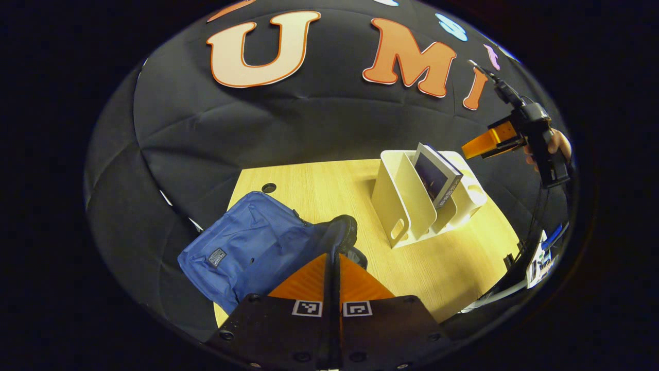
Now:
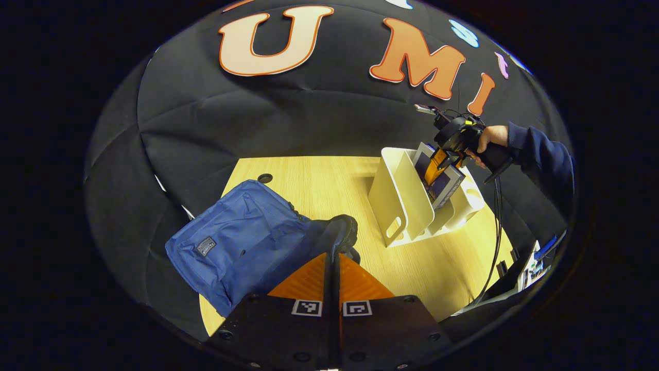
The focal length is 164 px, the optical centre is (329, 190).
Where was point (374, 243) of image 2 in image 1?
[379, 246]
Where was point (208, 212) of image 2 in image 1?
[217, 225]
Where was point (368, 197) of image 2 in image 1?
[371, 199]
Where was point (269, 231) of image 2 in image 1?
[275, 239]
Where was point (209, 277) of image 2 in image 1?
[222, 286]
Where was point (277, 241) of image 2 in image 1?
[283, 247]
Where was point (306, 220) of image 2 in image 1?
[310, 225]
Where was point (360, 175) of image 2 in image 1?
[362, 179]
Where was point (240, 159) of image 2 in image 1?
[243, 171]
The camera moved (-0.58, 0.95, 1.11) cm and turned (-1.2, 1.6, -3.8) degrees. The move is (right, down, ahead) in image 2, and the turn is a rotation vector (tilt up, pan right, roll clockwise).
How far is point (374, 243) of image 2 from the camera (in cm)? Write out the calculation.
In image 1: (379, 246)
Lens distortion: too large to triangulate
Estimated depth ≈ 42.5 cm
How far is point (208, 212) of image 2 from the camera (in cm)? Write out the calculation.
In image 1: (217, 225)
Lens distortion: too large to triangulate
Estimated depth ≈ 30.6 cm
